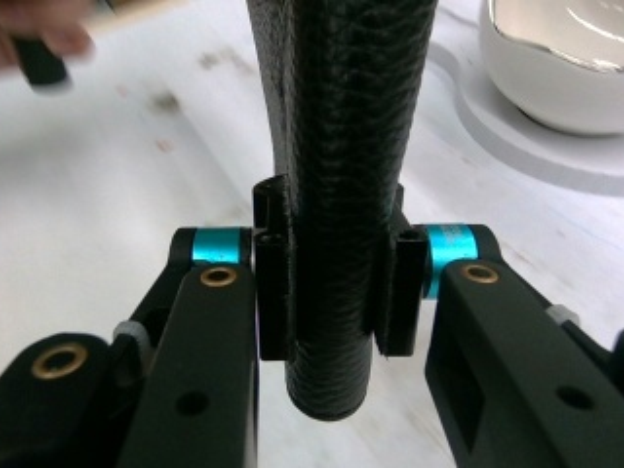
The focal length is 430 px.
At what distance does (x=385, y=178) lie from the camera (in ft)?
0.26

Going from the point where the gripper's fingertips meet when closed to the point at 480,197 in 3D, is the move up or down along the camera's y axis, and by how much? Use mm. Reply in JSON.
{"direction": "up", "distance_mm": 27}

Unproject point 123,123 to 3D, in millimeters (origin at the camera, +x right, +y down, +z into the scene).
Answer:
(-149, -88, 328)

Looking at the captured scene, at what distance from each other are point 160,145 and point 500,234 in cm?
23.3

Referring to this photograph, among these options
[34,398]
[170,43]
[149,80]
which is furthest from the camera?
[170,43]

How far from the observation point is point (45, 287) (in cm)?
23.4

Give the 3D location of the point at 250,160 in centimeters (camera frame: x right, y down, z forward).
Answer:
(-4.1, -4.9, 28.4)

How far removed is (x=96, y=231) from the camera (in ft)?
0.85

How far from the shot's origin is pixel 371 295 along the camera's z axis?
93 mm

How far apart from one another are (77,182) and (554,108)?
0.981 feet

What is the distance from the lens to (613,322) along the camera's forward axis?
0.19m

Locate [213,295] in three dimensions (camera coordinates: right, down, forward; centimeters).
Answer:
(-1.7, 1.0, 7.0)

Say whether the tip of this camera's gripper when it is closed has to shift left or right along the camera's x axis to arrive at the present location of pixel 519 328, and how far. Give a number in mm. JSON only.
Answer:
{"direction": "right", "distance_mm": 28}

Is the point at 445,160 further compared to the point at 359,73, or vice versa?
the point at 445,160

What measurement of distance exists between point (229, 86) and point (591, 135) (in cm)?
25.6

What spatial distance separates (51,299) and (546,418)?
24.9 cm

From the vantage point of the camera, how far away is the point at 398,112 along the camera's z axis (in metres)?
0.07

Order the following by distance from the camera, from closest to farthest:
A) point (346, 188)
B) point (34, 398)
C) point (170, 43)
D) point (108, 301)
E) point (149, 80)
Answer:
1. point (34, 398)
2. point (346, 188)
3. point (108, 301)
4. point (149, 80)
5. point (170, 43)

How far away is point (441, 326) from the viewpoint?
0.259ft

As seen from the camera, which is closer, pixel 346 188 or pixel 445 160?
pixel 346 188

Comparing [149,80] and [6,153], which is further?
[149,80]

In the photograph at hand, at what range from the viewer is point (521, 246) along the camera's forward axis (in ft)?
0.73

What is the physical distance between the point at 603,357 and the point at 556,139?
8.64 inches

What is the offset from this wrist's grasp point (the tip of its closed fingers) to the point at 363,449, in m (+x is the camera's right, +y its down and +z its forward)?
(0.018, 0.080, 0.057)

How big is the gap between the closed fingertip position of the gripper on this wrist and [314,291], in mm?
23

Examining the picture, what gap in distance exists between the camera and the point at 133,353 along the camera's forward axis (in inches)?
2.59
